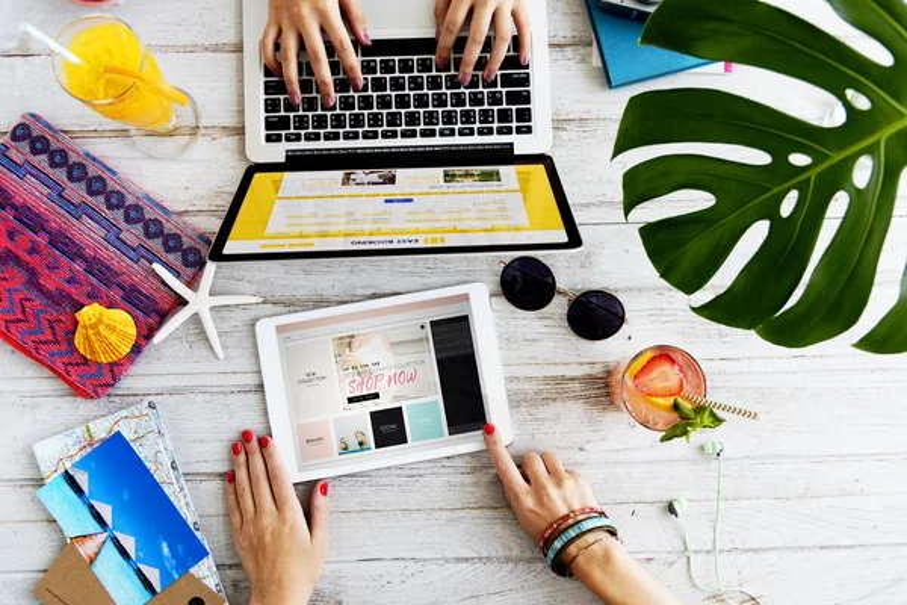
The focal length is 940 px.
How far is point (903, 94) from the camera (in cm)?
67.8
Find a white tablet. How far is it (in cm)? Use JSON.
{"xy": [383, 381], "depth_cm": 97.9}
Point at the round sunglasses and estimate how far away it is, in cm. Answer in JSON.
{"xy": [544, 289], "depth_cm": 96.5}
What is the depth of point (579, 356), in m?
0.97
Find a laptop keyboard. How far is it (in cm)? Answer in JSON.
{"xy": [402, 99], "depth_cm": 91.1}
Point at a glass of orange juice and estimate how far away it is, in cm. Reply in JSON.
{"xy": [126, 85], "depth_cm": 86.0}
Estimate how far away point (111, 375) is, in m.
0.95
